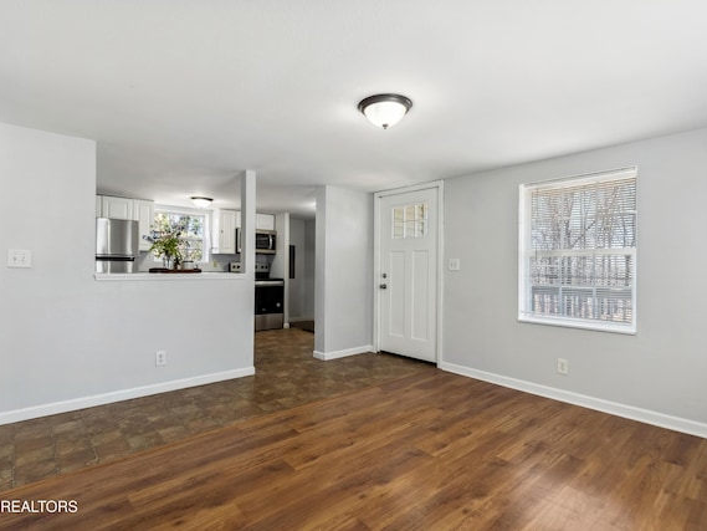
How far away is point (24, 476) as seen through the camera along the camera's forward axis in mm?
2119

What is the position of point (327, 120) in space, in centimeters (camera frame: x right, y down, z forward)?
(-18, -100, 264)

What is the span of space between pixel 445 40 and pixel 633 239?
2337 mm

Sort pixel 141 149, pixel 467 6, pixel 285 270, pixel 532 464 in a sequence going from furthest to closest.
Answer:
pixel 285 270
pixel 141 149
pixel 532 464
pixel 467 6

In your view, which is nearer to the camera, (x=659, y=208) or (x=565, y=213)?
(x=659, y=208)

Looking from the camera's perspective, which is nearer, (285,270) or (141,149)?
(141,149)

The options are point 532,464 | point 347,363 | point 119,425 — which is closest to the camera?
point 532,464

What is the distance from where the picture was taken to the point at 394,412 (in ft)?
10.0

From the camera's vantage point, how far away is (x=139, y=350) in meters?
3.41

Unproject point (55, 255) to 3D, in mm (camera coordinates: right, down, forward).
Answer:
(-2281, -76, 3003)

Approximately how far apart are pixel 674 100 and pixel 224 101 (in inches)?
105

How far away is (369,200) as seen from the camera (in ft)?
17.0

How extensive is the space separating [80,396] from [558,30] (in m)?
3.95

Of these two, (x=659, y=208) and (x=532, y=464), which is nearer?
(x=532, y=464)

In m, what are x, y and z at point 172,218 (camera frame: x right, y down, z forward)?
(-3.05, -0.79, 6.56)

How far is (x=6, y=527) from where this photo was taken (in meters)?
1.72

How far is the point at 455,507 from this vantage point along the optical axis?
6.05ft

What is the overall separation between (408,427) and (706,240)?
8.05ft

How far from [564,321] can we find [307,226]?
18.8 feet

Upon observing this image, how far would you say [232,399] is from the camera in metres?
3.33

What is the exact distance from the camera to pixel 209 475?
83.8 inches

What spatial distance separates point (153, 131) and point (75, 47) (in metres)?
1.12

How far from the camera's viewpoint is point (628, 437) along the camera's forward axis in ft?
8.51
